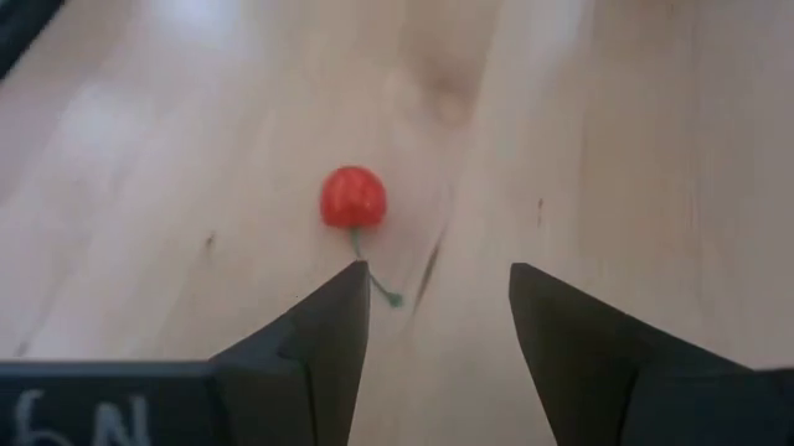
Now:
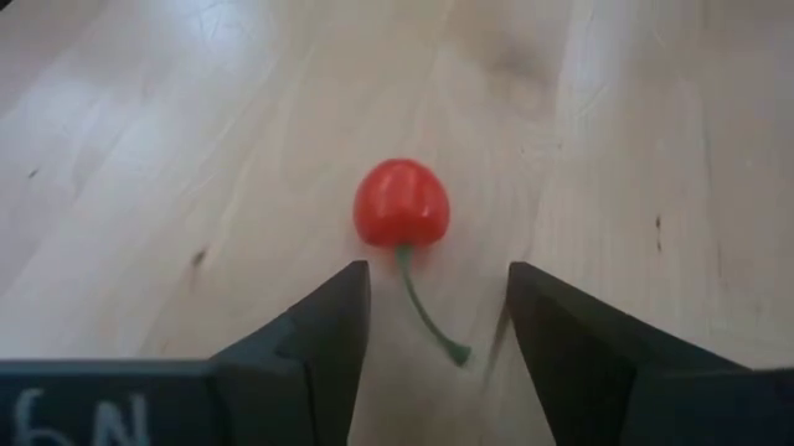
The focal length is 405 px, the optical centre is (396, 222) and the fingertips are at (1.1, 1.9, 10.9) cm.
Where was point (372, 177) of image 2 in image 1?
[331, 180]
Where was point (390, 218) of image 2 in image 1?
[343, 211]
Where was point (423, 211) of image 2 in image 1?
[367, 204]
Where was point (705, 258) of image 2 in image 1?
[569, 229]
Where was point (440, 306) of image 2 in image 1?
[381, 266]
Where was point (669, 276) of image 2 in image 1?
[543, 242]
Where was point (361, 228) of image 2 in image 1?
[324, 217]
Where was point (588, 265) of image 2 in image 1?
[487, 235]
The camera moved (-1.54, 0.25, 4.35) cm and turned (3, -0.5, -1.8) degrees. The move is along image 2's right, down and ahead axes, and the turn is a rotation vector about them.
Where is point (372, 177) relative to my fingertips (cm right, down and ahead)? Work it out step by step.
In image 1: (331, 180)
Lens distortion: small
Corrected for the turn = (331, 180) rotated by (-3, 0.5, 1.8) degrees = (336, 199)
Disparity in x = 336 − 372 = -36 px
Pixels from centre = 336 − 396 = -60 px
Depth = (focal length × move right − pixels from centre × move ahead) / disparity = (405 × (-1.54) − (-60) × 4.35) / (-36) = (-623.7 − (-261)) / (-36) = -362.7 / (-36) = 10.1 cm
Right of the camera = (x − centre x) × depth / focal length = (372 − 396) × 10.1 / 405 = -0.6 cm
Down from the camera = (y − centre y) × depth / focal length = (177 − 222) × 10.1 / 405 = -1.1 cm
Offset = (right, down, depth) − fingertips = (-0.6, -1.1, 10.1) − (1.1, 1.9, 10.9) = (-1.7, -3.0, -0.8) cm
Between the fingers? no
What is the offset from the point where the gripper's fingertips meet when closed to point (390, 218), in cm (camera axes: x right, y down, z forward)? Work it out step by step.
In image 1: (343, 211)
Lens distortion: small
Corrected for the turn = (343, 211) rotated by (-3, 0.5, 1.8) degrees = (347, 231)
Disparity in x = 347 − 390 = -43 px
Pixels from centre = 347 − 396 = -49 px
Depth = (focal length × move right − pixels from centre × move ahead) / disparity = (405 × (-1.54) − (-49) × 4.35) / (-43) = (-623.7 − (-213.15)) / (-43) = -410.55 / (-43) = 9.5 cm
Right of the camera = (x − centre x) × depth / focal length = (390 − 396) × 9.5 / 405 = -0.1 cm
Down from the camera = (y − centre y) × depth / focal length = (218 − 222) × 9.5 / 405 = -0.1 cm
Offset = (right, down, depth) − fingertips = (-0.1, -0.1, 9.5) − (1.1, 1.9, 10.9) = (-1.2, -2.0, -1.4) cm
Between the fingers? no
